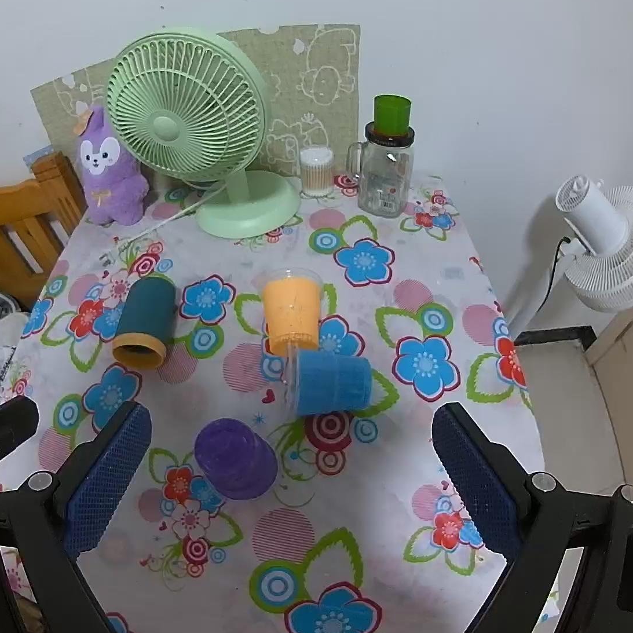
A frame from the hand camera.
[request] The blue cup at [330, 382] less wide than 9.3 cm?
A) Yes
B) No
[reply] A
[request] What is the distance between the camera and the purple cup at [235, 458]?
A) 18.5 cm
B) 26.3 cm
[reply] B
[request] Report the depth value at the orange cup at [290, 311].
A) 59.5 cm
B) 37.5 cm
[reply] B
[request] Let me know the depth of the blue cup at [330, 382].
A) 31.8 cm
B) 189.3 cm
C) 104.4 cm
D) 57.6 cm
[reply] A
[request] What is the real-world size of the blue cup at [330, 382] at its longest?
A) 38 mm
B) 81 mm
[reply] B
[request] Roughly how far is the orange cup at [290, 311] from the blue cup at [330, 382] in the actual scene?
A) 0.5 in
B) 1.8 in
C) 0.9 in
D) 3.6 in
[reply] D
